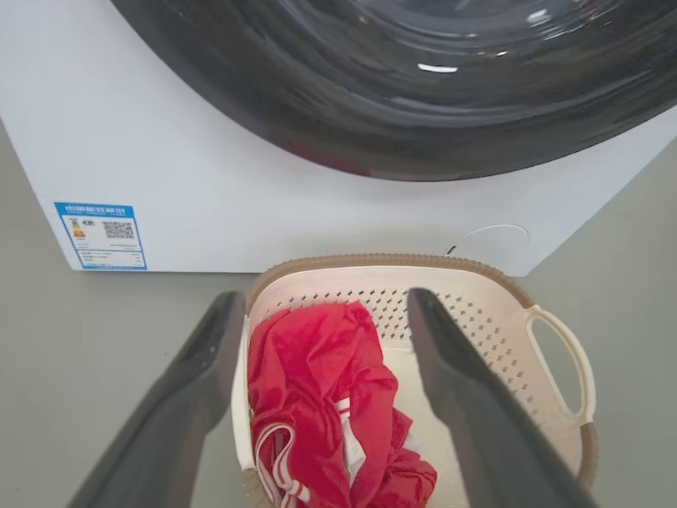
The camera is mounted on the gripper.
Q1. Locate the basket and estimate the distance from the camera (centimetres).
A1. (x=493, y=327), 45.0cm

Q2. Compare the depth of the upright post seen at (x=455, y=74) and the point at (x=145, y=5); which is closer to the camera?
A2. Not in the image

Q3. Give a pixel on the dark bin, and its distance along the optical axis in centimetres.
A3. Can't see any dark bin

